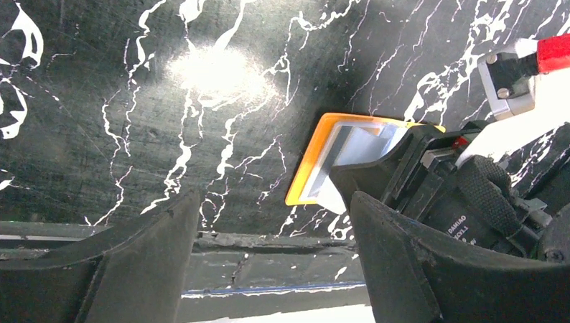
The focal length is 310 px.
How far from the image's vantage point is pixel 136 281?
0.280ft

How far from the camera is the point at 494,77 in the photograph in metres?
0.168

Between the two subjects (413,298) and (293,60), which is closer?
(413,298)

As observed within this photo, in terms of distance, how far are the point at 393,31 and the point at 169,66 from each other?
17.2 centimetres

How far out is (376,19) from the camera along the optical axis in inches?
9.16

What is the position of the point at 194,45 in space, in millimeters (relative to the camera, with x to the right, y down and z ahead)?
(-57, -74, 195)

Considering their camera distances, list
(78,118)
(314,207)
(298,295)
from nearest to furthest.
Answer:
1. (78,118)
2. (314,207)
3. (298,295)

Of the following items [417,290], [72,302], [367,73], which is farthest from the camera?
[367,73]

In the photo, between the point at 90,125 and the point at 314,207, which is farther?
the point at 314,207

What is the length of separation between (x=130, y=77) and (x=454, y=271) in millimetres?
198

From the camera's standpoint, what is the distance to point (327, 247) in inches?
15.54

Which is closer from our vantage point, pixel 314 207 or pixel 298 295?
pixel 314 207

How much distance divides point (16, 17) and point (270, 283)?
0.352m

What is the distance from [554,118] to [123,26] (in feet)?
0.798

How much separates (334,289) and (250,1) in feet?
1.338

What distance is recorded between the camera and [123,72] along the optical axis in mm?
188

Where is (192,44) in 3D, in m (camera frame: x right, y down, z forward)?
(-0.058, -0.074, 0.194)

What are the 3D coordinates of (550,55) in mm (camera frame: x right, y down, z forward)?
(129, -52, 152)

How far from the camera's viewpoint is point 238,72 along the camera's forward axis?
0.216m

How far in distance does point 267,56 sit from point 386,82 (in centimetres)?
11.5

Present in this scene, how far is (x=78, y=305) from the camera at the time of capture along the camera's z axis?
6.1 cm

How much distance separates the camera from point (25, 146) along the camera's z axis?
0.626 feet

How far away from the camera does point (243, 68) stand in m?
0.216
